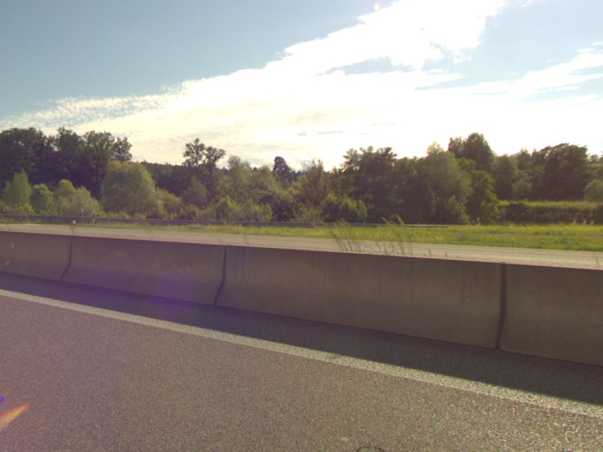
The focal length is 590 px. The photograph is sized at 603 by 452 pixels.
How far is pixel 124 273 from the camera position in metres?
9.01

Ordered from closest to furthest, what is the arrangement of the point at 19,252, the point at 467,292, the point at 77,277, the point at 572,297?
the point at 572,297 → the point at 467,292 → the point at 77,277 → the point at 19,252

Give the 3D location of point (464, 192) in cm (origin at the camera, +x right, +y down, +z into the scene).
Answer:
(1697, -361, 6651)

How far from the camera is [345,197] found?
65.2 metres

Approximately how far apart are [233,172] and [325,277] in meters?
63.0

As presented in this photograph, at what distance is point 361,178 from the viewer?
2567 inches

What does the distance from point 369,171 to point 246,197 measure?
13.3 metres

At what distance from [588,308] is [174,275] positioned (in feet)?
16.7

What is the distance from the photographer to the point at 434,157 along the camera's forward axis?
67.1 m

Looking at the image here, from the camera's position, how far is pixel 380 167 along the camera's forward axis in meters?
62.8

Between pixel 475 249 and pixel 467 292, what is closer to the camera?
pixel 467 292

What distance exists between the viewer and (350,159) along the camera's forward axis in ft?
219

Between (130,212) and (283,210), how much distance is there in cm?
1803

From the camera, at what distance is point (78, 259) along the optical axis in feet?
31.7

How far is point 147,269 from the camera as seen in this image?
876cm

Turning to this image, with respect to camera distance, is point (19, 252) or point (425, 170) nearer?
point (19, 252)

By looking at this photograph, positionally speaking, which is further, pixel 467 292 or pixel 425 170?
pixel 425 170

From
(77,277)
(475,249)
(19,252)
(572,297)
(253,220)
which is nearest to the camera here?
(572,297)

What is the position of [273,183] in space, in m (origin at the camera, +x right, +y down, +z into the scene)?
(-3.59, -5.23, 74.11)

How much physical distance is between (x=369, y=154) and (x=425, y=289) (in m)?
59.6

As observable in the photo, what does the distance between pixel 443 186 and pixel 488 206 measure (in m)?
9.02

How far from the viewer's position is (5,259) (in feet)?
35.8

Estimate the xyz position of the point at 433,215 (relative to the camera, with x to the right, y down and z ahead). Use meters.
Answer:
(12.60, -1.10, 61.11)
